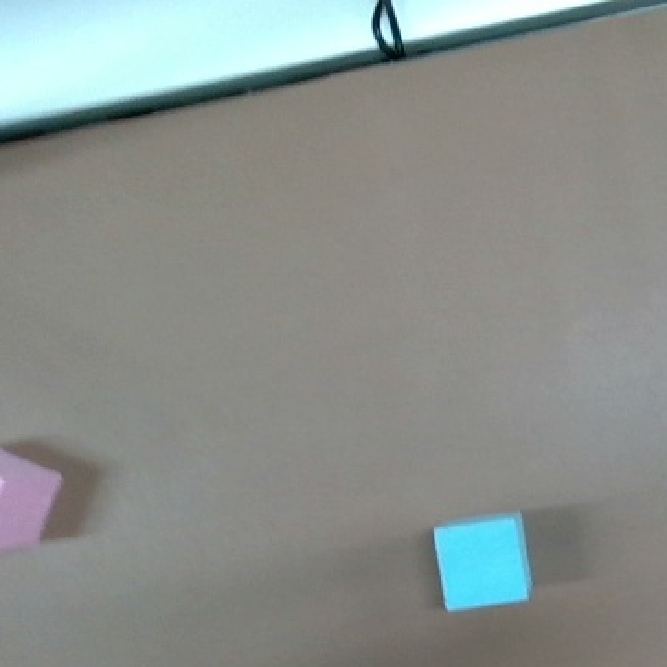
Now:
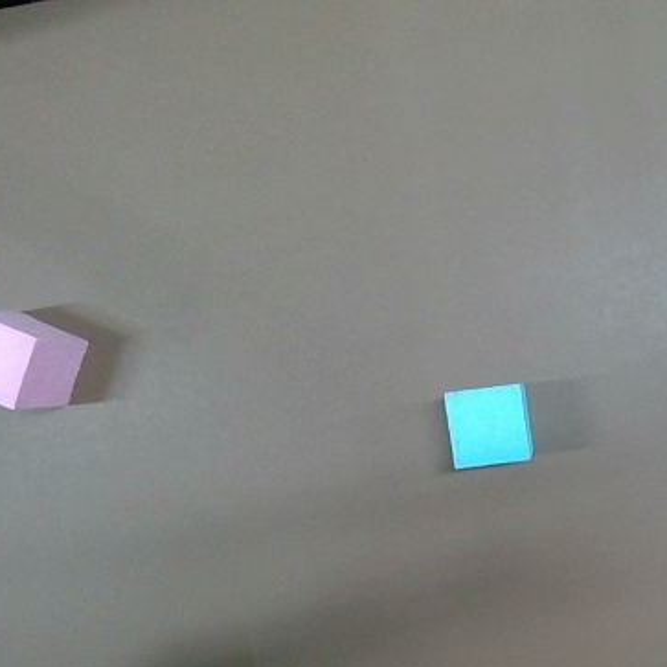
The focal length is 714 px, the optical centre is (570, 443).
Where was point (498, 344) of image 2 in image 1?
[492, 470]
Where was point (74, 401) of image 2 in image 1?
[44, 538]
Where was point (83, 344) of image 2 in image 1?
[56, 478]
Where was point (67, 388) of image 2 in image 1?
[37, 525]
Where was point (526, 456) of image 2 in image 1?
[523, 594]
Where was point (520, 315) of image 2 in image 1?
[515, 439]
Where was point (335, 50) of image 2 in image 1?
[323, 177]
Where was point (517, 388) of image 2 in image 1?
[512, 522]
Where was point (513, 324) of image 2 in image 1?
[508, 449]
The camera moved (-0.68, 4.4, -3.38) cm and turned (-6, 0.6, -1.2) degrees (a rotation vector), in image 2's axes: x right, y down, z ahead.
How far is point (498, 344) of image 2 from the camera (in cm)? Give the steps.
Same point in image 1: (492, 470)
Lens distortion: small
With the camera's turn undone = (492, 470) rotated by (6, -0.6, 1.2) degrees = (485, 393)
Disparity in y = 393 - 344 = 49 px
Pixels from centre = 393 - 443 = -50 px
Depth = (focal length * move down - pixels from centre * move ahead) / disparity = (714 * 4.4 - (-50) * (-3.38)) / 49 = (3141.6 - 169) / 49 = 2972.6 / 49 = 60.7 cm
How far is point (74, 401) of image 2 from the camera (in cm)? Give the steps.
Same point in image 1: (44, 538)
Lens distortion: too large to triangulate
Depth by eye ≈ 60.5 cm
